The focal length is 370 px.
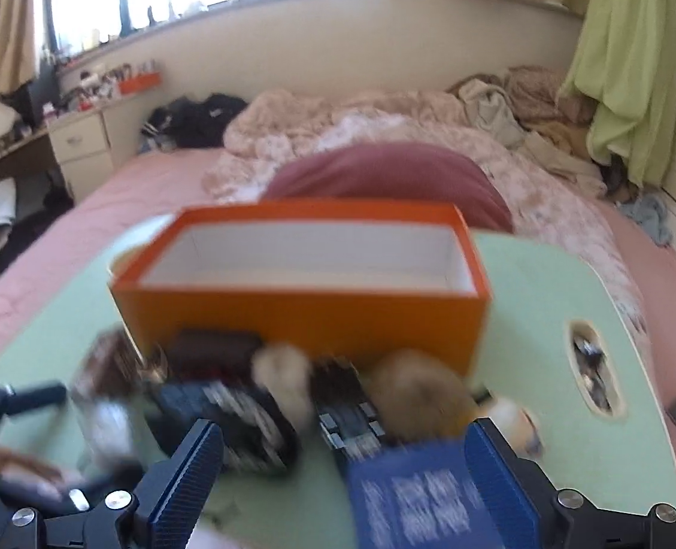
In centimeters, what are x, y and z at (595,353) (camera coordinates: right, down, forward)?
(20.3, 5.5, 23.5)

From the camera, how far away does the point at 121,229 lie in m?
0.846

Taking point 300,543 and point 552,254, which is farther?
point 552,254

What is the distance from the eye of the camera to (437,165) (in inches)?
18.26

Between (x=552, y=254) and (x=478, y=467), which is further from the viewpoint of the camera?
(x=552, y=254)

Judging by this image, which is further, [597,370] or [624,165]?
[624,165]

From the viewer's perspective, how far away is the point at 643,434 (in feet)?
0.545

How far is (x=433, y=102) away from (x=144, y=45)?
1322 millimetres

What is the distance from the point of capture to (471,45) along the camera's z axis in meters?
1.103

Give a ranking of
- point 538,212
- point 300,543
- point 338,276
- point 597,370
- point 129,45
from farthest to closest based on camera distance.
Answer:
point 129,45 > point 538,212 > point 338,276 > point 597,370 > point 300,543

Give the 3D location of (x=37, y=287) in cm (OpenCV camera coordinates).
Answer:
(-70.5, 0.0, 65.9)

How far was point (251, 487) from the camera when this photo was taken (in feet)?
0.543

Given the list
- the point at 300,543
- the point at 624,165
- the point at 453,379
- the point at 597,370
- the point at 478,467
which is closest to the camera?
the point at 478,467

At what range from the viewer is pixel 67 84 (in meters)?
1.441

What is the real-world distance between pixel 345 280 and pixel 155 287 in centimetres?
16.1

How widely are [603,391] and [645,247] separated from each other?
725 mm

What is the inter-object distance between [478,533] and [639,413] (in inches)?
6.47

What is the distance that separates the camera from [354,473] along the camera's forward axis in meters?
0.151

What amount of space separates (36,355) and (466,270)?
369 millimetres

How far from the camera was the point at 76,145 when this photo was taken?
1.213 meters

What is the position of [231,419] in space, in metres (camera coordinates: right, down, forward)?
(-0.048, 0.063, 0.149)

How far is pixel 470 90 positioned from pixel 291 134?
2.048ft

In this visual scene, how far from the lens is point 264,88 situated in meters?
1.366
